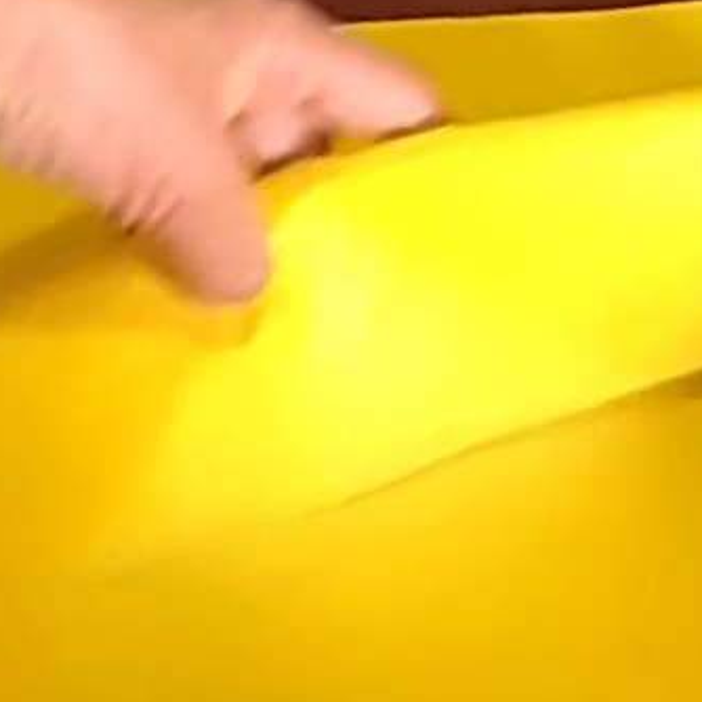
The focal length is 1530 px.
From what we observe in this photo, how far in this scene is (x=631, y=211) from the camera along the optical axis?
0.379 meters

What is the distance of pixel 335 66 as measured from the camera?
35.7 centimetres

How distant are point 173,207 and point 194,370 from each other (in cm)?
6.6

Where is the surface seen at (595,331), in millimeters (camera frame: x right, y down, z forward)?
(63, -5, 390)

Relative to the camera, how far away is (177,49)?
0.314 m

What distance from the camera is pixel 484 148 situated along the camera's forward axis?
0.376 m

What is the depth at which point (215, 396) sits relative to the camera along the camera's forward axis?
380 mm

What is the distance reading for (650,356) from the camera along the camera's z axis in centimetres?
39.4

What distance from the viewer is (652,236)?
0.380 meters

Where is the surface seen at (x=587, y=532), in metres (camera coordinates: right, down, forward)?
(0.064, 0.049, 0.412)

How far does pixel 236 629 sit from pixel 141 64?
161mm

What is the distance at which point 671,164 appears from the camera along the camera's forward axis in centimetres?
37.5

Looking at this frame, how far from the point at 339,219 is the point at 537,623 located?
0.123 m

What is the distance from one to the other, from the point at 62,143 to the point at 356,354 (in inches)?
4.16

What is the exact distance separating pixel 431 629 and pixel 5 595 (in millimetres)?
108

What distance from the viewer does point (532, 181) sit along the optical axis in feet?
1.238

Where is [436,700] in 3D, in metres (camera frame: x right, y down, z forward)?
(0.023, 0.092, 0.406)

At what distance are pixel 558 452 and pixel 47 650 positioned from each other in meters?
0.141
